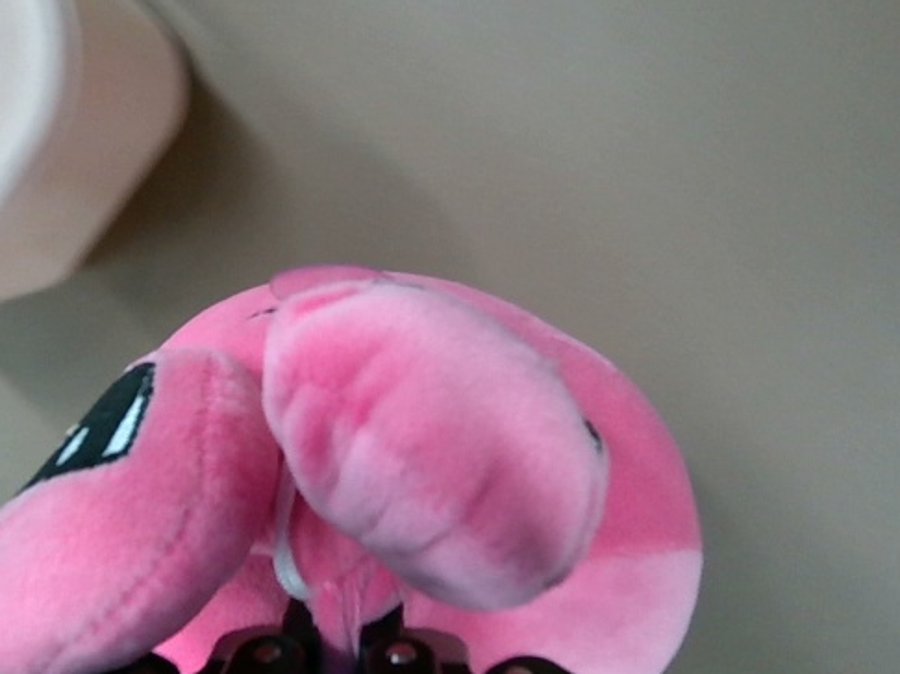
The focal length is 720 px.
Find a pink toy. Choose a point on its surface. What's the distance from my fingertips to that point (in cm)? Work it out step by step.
Where the fingertips would meet: pixel (357, 602), depth: about 16.4 cm
Pink toy: pixel (356, 441), depth: about 11.6 cm
Ahead = object depth - fingertip depth = 11.6 - 16.4 = -4.8 cm
Right of the fingertips: about 0.3 cm
Down from the fingertips: about -4.4 cm
Straight-line distance = sqrt(ahead^2 + right^2 + down^2) = sqrt((-4.8)^2 + 0.3^2 + (-4.4)^2) = 6.5 cm
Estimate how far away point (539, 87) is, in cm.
36.3
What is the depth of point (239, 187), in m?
0.416
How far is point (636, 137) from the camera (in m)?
0.357
